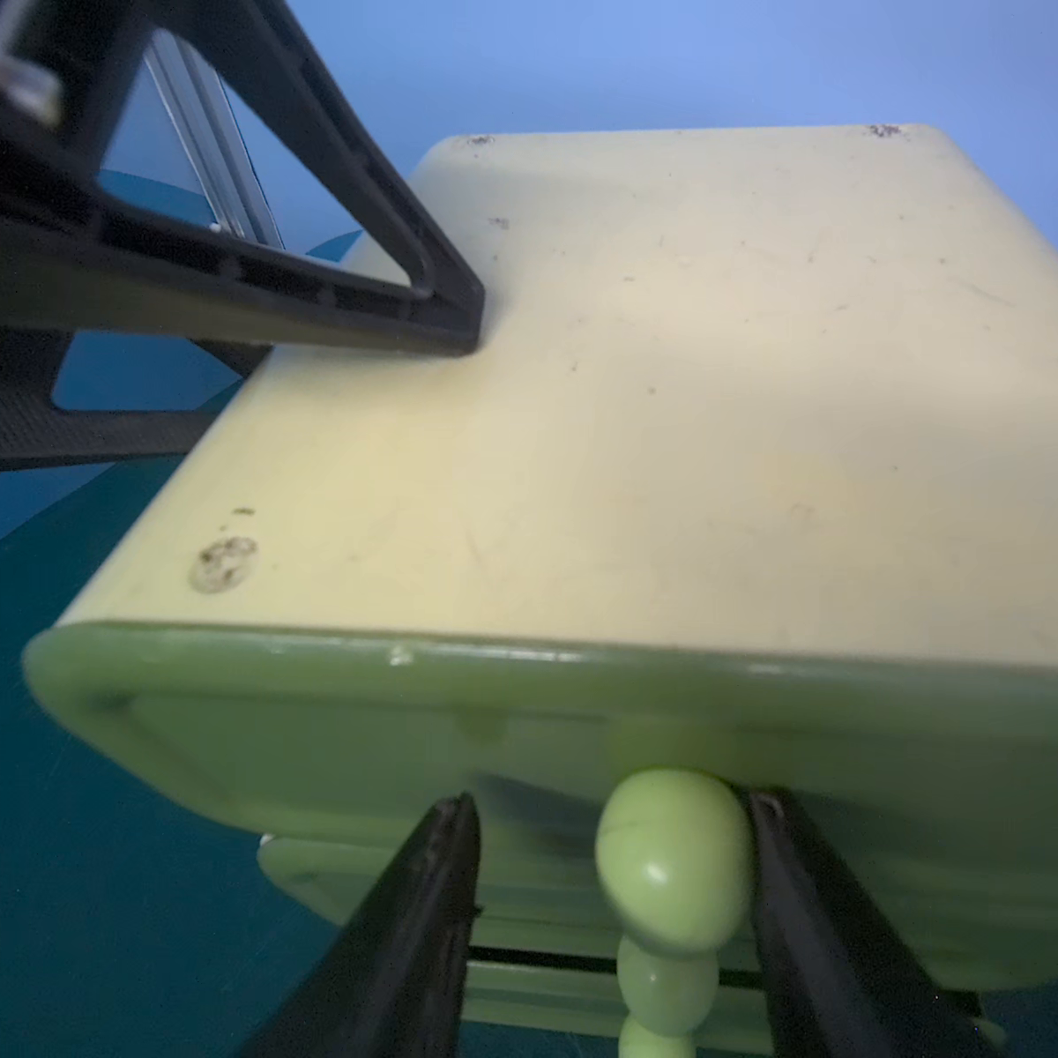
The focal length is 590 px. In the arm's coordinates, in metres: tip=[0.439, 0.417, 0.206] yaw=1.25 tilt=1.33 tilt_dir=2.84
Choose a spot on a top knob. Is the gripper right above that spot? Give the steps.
Top knob: pixel (674, 857)
Spot straight below the gripper: (591, 855)
Error right in the picture ≈ 0.013 m
Error up in the picture ≈ -0.006 m
Picture right, in the arm's axes = (cos(yaw), sin(yaw)) = (cos(1.25), sin(1.25)) = (0.315, 0.949)
Picture up, in the arm's axes = (-sin(yaw), cos(yaw)) = (-0.949, 0.315)
Move = error right · picture right + error up · picture up = 0.013 · (0.315, 0.949) + (-0.006) · (-0.949, 0.315) = (0.010, 0.010) m
Target = tip + move = (0.439, 0.417) + (0.010, 0.010) = (0.449, 0.427) m
Length of the move = √(0.010² + 0.010²) = 0.014 m
Lined up (within 0.02 m)? 0.014 < 0.02, so yes
